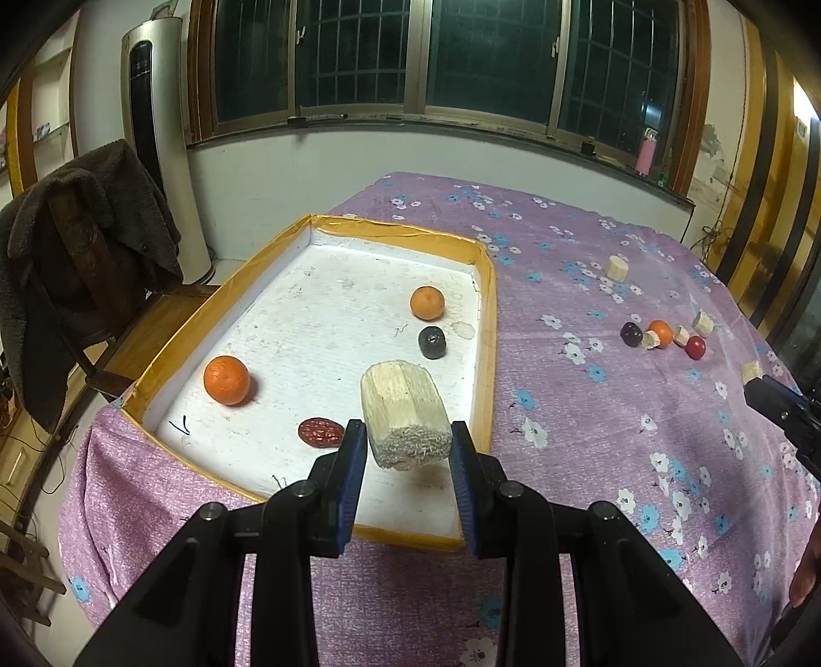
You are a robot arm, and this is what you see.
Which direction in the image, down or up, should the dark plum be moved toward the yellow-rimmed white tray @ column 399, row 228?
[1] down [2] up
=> 2
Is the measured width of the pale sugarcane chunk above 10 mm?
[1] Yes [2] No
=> 1
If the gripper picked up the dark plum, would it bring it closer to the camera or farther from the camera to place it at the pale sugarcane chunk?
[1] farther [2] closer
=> 2
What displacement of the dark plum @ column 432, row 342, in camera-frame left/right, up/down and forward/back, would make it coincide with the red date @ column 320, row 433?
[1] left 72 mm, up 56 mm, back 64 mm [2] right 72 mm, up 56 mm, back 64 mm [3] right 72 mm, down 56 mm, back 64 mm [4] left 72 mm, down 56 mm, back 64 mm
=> 4
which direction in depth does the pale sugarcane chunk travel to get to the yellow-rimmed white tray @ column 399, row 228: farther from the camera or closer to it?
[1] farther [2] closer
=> 1
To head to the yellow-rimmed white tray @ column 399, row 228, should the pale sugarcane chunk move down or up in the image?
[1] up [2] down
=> 1
